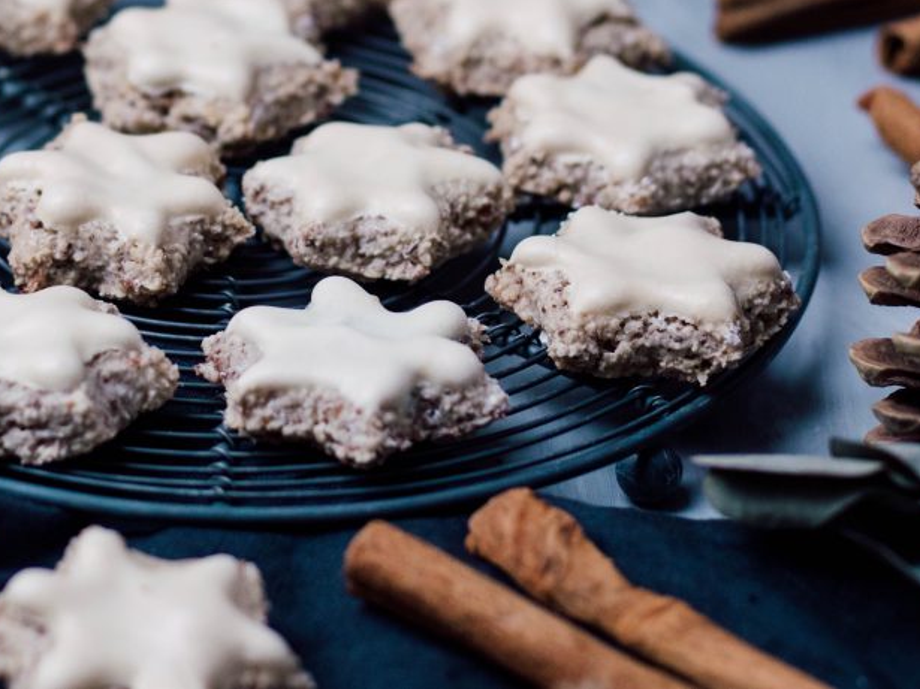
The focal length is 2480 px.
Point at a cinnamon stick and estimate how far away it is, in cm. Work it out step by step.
Pixel: (488, 616)
Edge pixels: (347, 552), (688, 688)
Size in the image = √((688 - 347)² + (688 - 552)²) = 367 px
Physical size ≈ 6.0 cm
Distance = focal length × physical size / size in the image = 2480 × 6.0 / 367 = 40.5 cm
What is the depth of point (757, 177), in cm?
50.7
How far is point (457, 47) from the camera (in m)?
0.543
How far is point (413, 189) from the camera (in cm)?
48.5
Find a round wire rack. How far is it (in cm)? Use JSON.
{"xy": [252, 277], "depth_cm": 49.3}
